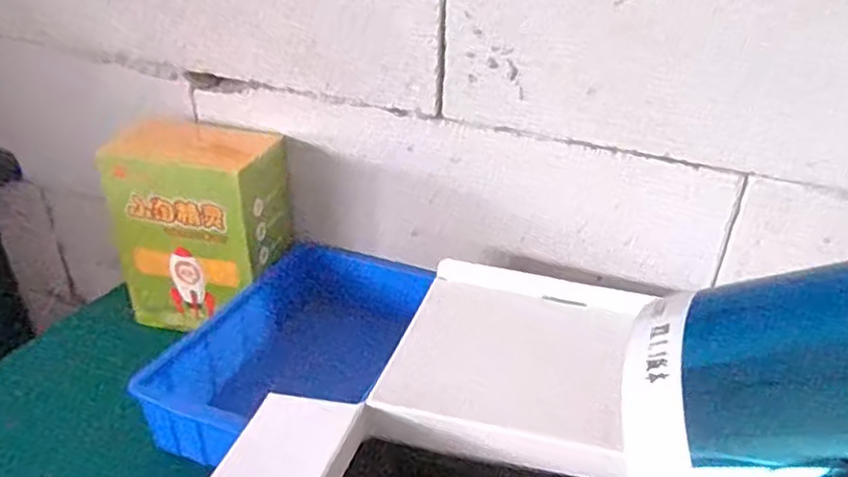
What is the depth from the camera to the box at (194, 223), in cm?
75.1
